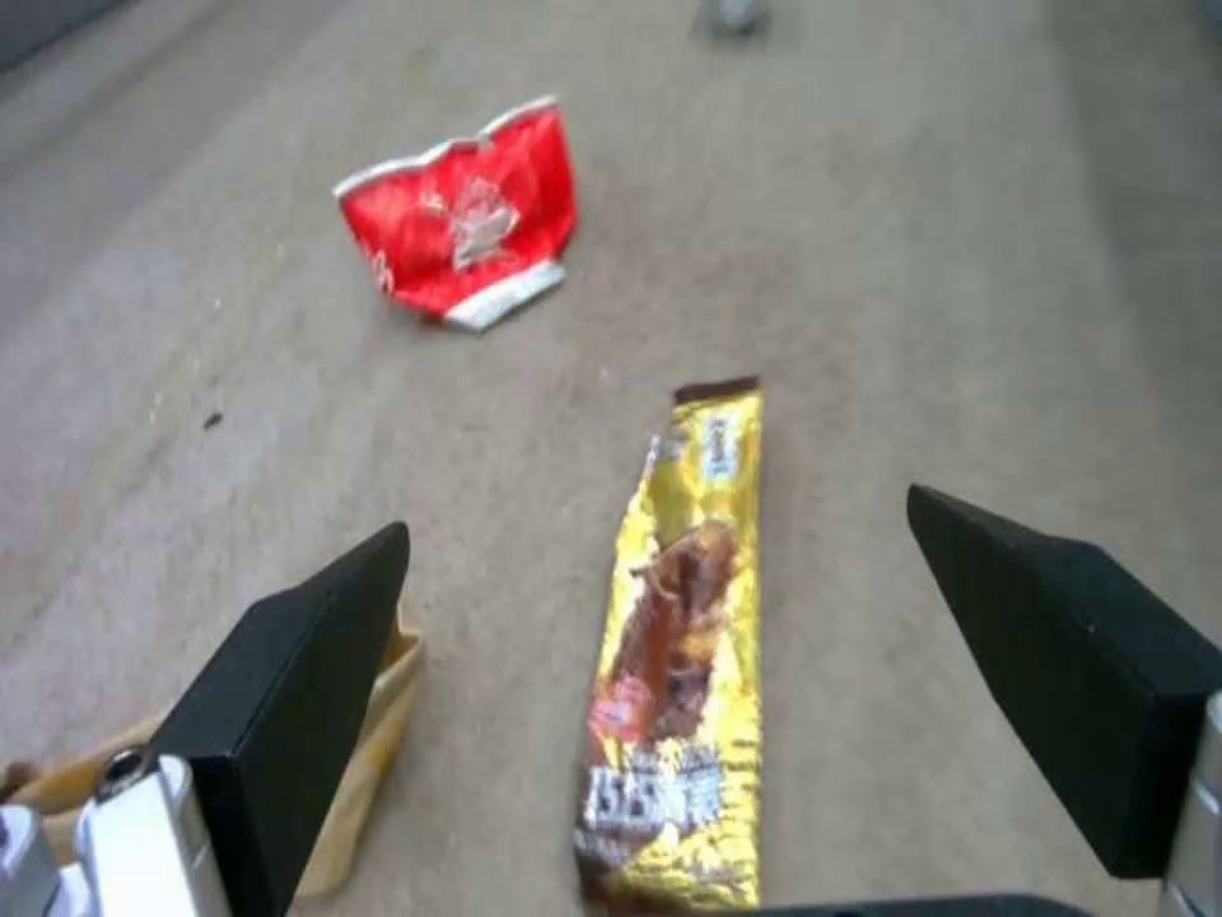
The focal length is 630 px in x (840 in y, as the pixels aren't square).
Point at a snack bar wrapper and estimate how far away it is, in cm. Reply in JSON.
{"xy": [668, 804], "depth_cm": 23.7}
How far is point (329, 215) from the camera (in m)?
0.503
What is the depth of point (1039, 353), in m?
0.362
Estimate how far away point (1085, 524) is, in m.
0.303
